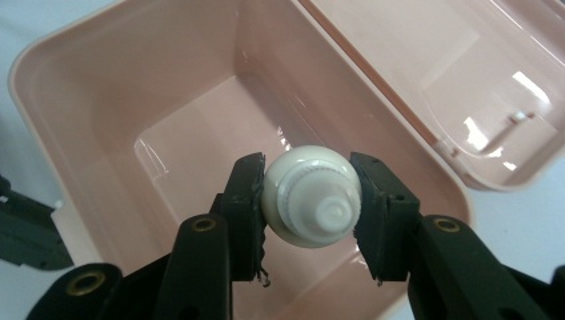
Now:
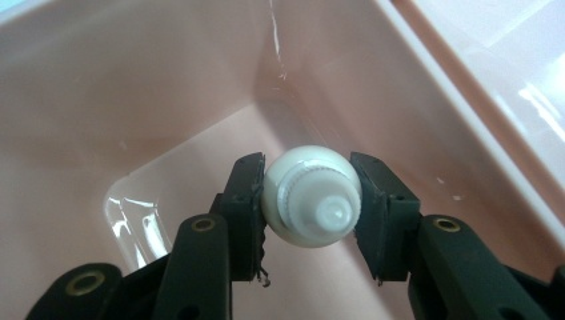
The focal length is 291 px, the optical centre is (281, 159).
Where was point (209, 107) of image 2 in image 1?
[205, 76]
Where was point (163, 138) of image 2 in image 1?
[175, 98]
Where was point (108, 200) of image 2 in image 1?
[138, 146]
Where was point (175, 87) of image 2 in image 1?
[184, 56]
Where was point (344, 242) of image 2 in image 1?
hidden
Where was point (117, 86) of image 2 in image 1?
[153, 50]
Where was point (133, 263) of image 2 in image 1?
[158, 186]
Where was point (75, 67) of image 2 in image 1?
[135, 35]
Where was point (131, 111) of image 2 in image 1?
[158, 71]
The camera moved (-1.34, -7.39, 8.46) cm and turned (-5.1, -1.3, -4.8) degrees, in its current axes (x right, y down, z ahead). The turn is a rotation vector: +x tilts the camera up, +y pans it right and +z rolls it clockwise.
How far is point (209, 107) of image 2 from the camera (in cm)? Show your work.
Same point in image 1: (205, 76)
Lens distortion: small
Corrected for the turn = (205, 76) rotated by (5.1, 1.3, 4.8) degrees = (218, 42)
Disparity in y = 42 - 107 = -65 px
Pixels from centre = 42 - 159 = -117 px
Depth = (focal length * move down - pixels from centre * move ahead) / disparity = (291 * (-7.39) - (-117) * 8.46) / (-65) = (-2150.49 - (-989.82)) / (-65) = -1160.67 / (-65) = 17.9 cm
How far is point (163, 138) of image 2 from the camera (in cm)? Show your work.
Same point in image 1: (175, 98)
Lens distortion: small
Corrected for the turn = (175, 98) rotated by (5.1, 1.3, 4.8) degrees = (187, 62)
Disparity in y = 62 - 138 = -76 px
Pixels from centre = 62 - 159 = -97 px
Depth = (focal length * move down - pixels from centre * move ahead) / disparity = (291 * (-7.39) - (-97) * 8.46) / (-76) = (-2150.49 - (-820.62)) / (-76) = -1329.87 / (-76) = 17.5 cm
